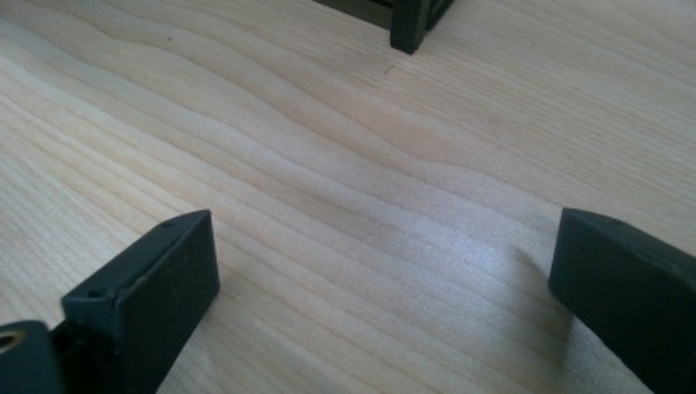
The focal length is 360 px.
**I wonder if pixel [22, 291] is further away from the camera than pixel [581, 27]. Reply YES or NO.**
NO

**For this image, determine the depth of pixel [222, 261]. [inches] Tell me briefly.**
Roughly 3.9 inches.

**how far apart pixel [581, 27] and pixel [22, 291]
[inches] Tell me briefly.**
That's roughly 8.3 inches.

**Let me know the depth of pixel [545, 233]. [inches] Tell me briefly.**
Maybe 4.0 inches.

**what depth is pixel [521, 28] at
[inches] Tell me briefly.**
Its depth is about 5.6 inches.

